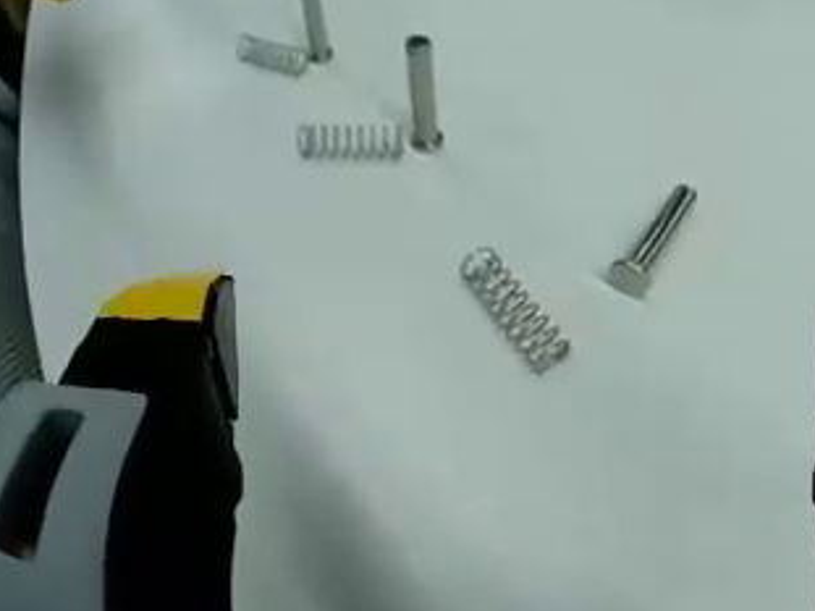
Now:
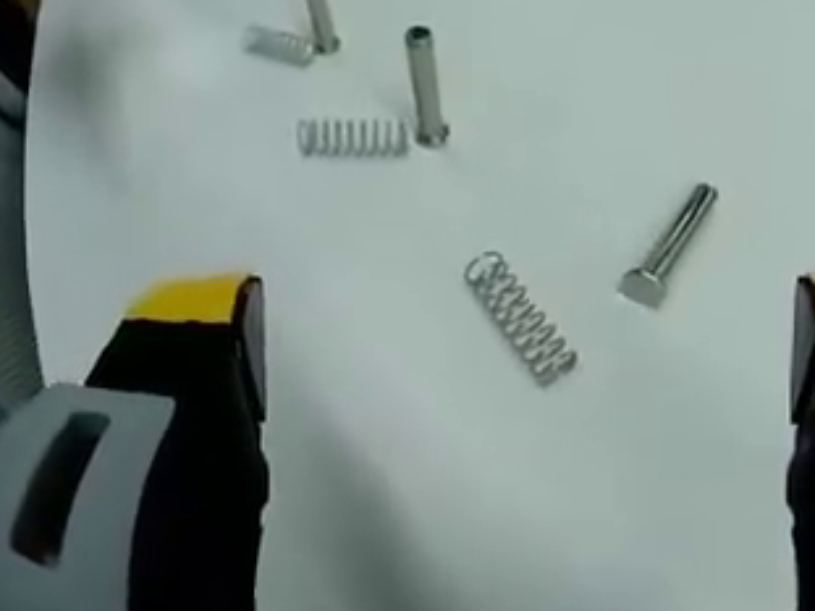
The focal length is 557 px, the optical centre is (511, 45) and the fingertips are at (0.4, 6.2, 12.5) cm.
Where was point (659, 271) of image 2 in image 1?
[643, 263]
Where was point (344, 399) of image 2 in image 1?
[342, 390]
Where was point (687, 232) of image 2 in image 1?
[669, 227]
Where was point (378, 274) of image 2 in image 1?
[376, 270]
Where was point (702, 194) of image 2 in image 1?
[682, 194]
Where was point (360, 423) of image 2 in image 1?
[358, 412]
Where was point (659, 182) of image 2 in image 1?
[640, 184]
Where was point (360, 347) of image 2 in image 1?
[358, 339]
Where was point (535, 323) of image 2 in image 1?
[530, 314]
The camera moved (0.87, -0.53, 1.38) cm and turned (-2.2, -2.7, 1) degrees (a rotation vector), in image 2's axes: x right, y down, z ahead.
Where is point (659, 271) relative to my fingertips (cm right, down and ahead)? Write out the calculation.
Match in image 1: (643, 263)
Lens distortion: noticeable, but triangulation still works here
Corrected for the turn = (643, 263) rotated by (2.2, 2.7, -1) degrees = (673, 239)
Shift in y = 239 - 271 = -32 px
Pixels from centre = 239 - 45 = 194 px
Depth = (focal length * move down - pixels from centre * move ahead) / shift = (557 * (-0.53) - 194 * 1.38) / (-32) = (-295.21 - 267.72) / (-32) = -562.93 / (-32) = 17.6 cm
Right of the camera: about 5.1 cm
Down from the camera: about 7.8 cm
Offset = (right, down, depth) - fingertips = (5.1, 7.8, 17.6) - (0.4, 6.2, 12.5) = (4.7, 1.6, 5.1) cm
Would closing now pinch that exact spot? no
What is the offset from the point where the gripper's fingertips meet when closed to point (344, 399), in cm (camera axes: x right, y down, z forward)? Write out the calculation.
Match in image 1: (342, 390)
Lens distortion: too large to triangulate
Estimated depth: about 14.9 cm
Right of the camera: about -5.4 cm
Down from the camera: about 11.5 cm
Offset = (right, down, depth) - fingertips = (-5.4, 11.5, 14.9) - (0.4, 6.2, 12.5) = (-5.8, 5.3, 2.4) cm
Would closing now pinch that exact spot? no
